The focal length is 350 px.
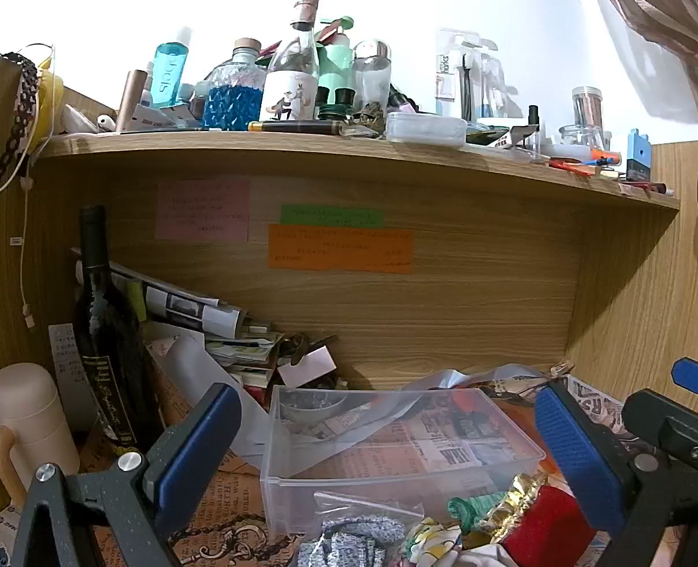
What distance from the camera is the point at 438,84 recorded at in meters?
0.42

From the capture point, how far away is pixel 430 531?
196mm

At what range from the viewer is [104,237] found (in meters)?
0.27

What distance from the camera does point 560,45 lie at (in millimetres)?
459

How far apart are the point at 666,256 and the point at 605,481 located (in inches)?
18.38

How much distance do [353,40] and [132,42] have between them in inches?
14.99

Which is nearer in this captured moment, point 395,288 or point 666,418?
point 666,418

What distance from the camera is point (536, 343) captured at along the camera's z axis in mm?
556

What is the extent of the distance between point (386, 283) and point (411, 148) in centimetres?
26.8

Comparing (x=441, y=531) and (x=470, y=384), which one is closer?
(x=441, y=531)

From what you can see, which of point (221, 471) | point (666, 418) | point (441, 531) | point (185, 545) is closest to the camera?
point (666, 418)

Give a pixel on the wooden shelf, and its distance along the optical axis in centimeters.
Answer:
(329, 149), 26.3 centimeters

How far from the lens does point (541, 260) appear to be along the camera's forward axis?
20.71 inches

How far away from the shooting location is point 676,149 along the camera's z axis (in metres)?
0.29

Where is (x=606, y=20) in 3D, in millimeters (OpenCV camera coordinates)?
(476, -521, 399)

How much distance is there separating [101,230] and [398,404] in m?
0.38

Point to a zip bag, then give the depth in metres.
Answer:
(341, 552), 0.182 metres

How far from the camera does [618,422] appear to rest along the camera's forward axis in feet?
1.30

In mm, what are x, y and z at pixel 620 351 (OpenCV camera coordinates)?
(412, 106, 417)
